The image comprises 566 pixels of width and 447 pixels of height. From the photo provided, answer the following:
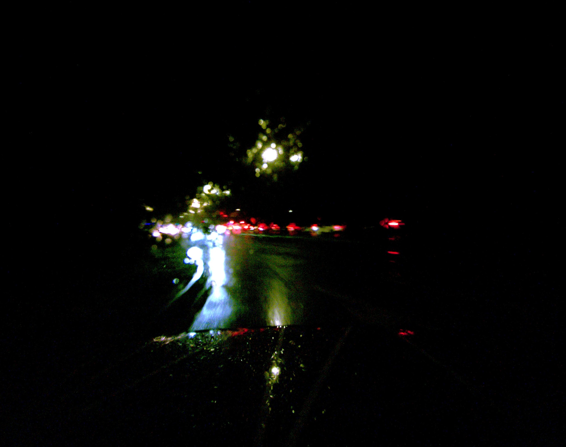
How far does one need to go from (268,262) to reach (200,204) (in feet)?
206

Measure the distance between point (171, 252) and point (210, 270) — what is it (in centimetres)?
628

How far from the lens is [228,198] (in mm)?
77805

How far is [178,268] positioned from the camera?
7.28 meters

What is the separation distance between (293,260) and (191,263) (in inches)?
170

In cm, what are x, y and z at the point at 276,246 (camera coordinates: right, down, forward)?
(-54, 137, 1343)

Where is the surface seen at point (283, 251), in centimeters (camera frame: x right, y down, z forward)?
(-3, 145, 1106)

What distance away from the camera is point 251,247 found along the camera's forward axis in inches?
572

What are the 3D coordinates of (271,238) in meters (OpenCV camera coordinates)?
(-1.43, 1.36, 22.16)

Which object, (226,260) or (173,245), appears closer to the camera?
(226,260)

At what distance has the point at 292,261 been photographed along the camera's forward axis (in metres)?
8.32

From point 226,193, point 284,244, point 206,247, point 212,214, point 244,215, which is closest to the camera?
point 284,244

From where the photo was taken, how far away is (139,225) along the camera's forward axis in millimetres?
18750

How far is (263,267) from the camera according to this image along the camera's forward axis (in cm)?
765

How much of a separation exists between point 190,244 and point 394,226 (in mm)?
18806

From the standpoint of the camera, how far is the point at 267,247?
1396 centimetres

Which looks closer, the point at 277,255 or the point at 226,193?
the point at 277,255

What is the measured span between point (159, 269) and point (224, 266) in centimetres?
234

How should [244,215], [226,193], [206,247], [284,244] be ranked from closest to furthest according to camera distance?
[284,244], [206,247], [226,193], [244,215]

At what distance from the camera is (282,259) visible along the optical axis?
8820 millimetres

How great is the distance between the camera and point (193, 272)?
6849 mm

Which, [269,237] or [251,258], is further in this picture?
[269,237]

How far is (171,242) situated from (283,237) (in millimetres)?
10682
